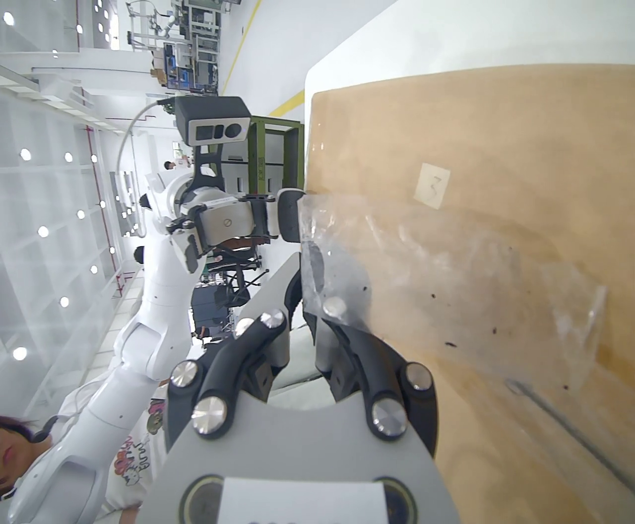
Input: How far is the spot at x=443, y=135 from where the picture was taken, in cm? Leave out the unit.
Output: 11
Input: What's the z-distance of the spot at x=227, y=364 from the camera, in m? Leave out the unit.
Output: 0.07
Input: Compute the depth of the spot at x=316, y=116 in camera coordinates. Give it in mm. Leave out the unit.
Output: 217
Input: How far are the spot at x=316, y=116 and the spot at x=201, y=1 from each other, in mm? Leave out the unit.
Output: 5658
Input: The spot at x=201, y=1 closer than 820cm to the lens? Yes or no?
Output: Yes.
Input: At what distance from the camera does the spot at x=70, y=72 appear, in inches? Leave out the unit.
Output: 163
